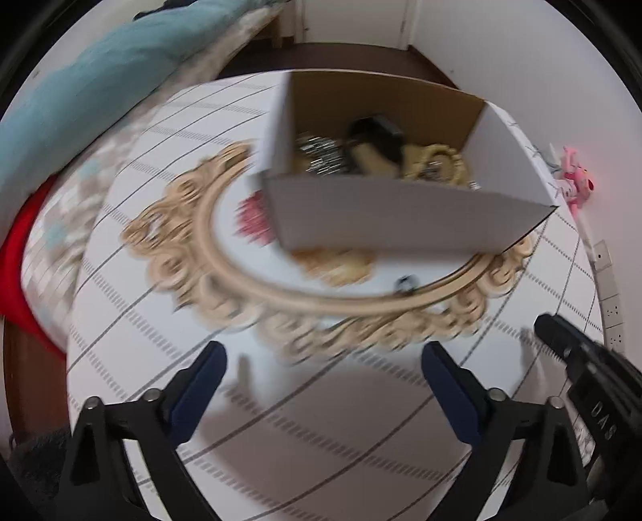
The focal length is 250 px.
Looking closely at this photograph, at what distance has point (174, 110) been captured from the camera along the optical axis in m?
0.230

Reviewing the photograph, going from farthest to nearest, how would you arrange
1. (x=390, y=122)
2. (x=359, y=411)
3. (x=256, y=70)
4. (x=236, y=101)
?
(x=256, y=70), (x=236, y=101), (x=390, y=122), (x=359, y=411)

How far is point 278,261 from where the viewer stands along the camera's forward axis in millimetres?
154

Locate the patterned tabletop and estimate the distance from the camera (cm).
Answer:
[161, 321], 13.6 cm

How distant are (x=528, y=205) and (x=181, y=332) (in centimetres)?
22.1

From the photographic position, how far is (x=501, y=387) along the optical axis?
4.87 inches

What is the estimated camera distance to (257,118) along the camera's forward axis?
21.1 centimetres

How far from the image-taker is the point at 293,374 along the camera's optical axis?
12.9 cm

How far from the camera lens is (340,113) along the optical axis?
170mm

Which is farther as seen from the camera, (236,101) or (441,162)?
(236,101)

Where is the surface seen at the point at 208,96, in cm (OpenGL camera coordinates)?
(-15.0, 23.1, -23.7)

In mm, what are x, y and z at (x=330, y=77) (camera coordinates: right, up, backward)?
(5, 142, -138)

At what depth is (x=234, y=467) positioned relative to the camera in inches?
4.16

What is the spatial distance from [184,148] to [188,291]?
0.156 m

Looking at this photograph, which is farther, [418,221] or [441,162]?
[441,162]

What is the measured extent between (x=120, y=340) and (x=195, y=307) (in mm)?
72

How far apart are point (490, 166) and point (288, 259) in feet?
0.595

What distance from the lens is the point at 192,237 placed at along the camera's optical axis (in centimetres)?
15.9
